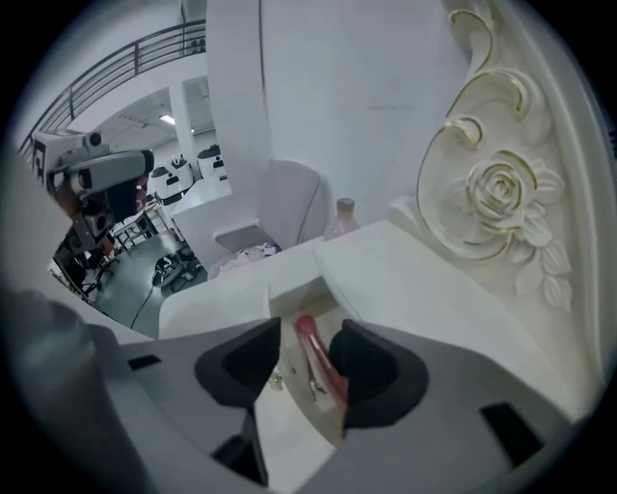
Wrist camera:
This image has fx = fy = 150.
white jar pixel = Not in frame.
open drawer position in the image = (291, 296)
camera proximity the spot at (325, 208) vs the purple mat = Not in this picture.
